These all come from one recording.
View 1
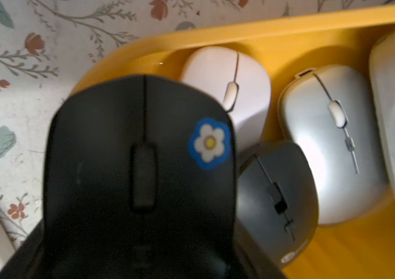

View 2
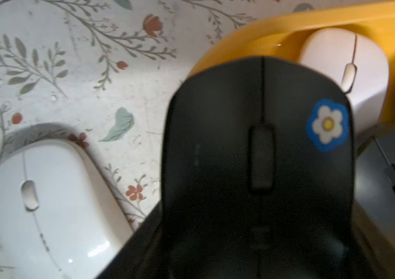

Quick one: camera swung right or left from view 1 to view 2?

left

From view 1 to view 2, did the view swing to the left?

yes

